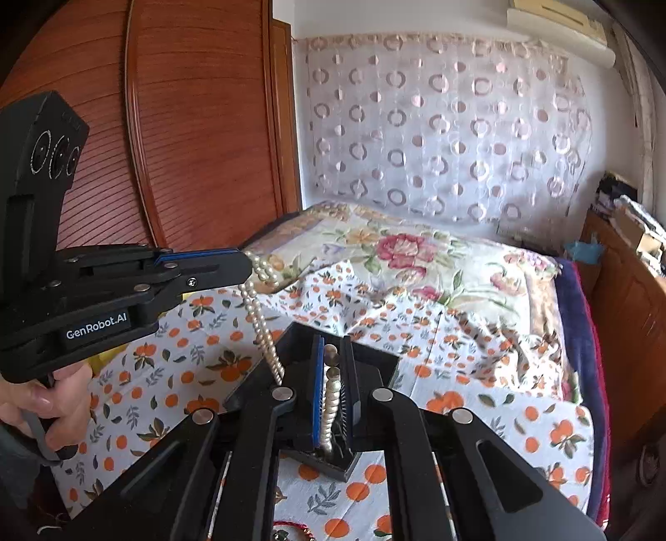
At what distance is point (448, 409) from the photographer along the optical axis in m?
0.238

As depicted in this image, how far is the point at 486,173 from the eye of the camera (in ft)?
4.919

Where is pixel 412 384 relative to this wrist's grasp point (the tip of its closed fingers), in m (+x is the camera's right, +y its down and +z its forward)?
(0.093, 0.085, 0.143)

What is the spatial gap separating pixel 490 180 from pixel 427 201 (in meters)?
0.548

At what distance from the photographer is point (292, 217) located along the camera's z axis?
1.326m

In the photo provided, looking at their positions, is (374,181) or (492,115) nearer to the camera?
(492,115)

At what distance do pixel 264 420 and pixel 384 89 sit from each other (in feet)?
6.894

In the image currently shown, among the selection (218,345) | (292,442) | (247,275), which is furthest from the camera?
(218,345)

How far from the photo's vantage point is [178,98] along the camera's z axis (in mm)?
626

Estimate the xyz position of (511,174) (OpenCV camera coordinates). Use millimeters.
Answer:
(1293, -769, 1394)

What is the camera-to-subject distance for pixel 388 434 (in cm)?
6.6

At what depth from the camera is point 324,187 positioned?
2.223 meters

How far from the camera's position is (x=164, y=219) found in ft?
2.509

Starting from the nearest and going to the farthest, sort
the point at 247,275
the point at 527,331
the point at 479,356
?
the point at 247,275, the point at 479,356, the point at 527,331

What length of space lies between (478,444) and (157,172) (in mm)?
993

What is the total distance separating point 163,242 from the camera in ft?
2.577

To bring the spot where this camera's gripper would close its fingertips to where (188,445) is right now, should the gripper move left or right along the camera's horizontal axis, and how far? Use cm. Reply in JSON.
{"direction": "left", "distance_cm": 4.1}

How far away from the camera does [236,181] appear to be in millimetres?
1029

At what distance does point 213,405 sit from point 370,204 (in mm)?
2075

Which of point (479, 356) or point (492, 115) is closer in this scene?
point (479, 356)

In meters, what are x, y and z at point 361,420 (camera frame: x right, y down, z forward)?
(0.009, 0.045, 0.073)

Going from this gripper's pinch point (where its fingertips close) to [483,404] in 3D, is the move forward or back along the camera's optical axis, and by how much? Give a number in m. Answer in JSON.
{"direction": "forward", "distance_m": 0.104}

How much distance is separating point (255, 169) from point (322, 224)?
43.1 cm

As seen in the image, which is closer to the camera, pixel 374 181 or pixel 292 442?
pixel 292 442

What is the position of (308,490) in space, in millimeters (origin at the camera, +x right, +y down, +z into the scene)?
(-22, 195, 179)

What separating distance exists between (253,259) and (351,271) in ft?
2.584

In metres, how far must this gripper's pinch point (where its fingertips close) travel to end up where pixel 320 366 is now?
0.033
